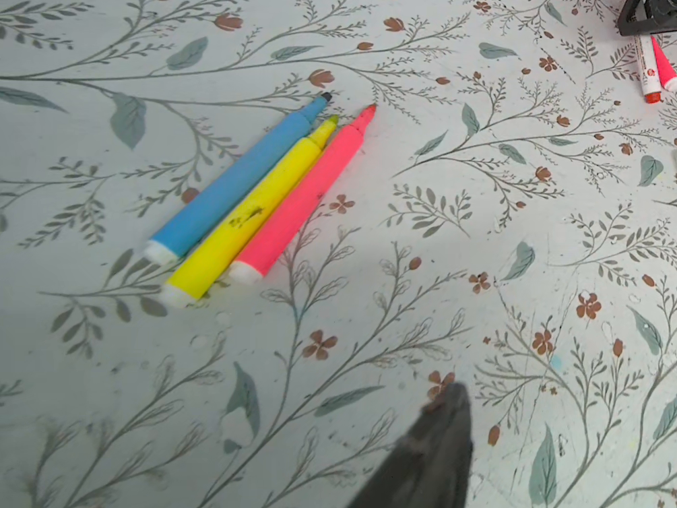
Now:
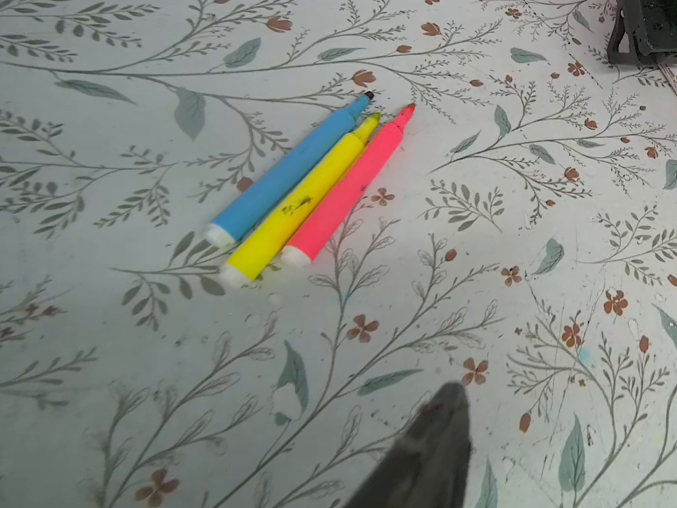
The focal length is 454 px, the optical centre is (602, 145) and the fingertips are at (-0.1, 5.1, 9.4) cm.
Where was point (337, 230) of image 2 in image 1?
[292, 242]
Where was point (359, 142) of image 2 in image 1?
[315, 147]
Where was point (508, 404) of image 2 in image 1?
[476, 417]
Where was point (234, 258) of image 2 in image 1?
[177, 276]
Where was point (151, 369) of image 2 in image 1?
[85, 400]
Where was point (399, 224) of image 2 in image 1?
[359, 233]
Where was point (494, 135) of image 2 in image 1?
[461, 135]
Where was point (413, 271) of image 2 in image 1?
[374, 281]
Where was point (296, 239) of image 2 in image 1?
[246, 253]
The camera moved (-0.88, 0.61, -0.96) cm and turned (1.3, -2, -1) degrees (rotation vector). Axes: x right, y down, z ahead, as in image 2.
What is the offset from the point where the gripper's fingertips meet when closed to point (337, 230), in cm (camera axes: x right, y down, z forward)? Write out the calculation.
Match in image 1: (292, 242)
Lens distortion: small
With the camera's turn undone = (292, 242) rotated by (-1.3, 2, 1) degrees = (312, 245)
Parallax in x = 312 - 337 = -25 px
Pixels from centre = 312 - 602 = -290 px
Depth = (focal length * move right - pixels from centre * move ahead) / parallax = (454 * (-0.88) - (-290) * (-0.96)) / (-25) = (-399.52 - 278.4) / (-25) = -677.92 / (-25) = 27.1 cm
Right of the camera ≈ -15.7 cm
Down from the camera ≈ 4.7 cm
From the fingertips = (right, down, depth) - fingertips = (-15.7, 4.7, 27.1) - (-0.1, 5.1, 9.4) = (-15.6, -0.4, 17.7) cm
Between the fingers? no
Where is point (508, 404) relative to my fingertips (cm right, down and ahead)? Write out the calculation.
Match in image 1: (476, 417)
Lens distortion: small
With the camera's turn undone = (476, 417) rotated by (-1.3, 2, 1) degrees = (486, 426)
Parallax in x = 486 - 508 = -22 px
Pixels from centre = 486 - 602 = -116 px
Depth = (focal length * move right - pixels from centre * move ahead) / parallax = (454 * (-0.88) - (-116) * (-0.96)) / (-22) = (-399.52 - 111.36) / (-22) = -510.88 / (-22) = 23.2 cm
Right of the camera ≈ -4.8 cm
Down from the camera ≈ 12.4 cm
From the fingertips = (right, down, depth) - fingertips = (-4.8, 12.4, 23.2) - (-0.1, 5.1, 9.4) = (-4.7, 7.3, 13.8) cm
Between the fingers? no
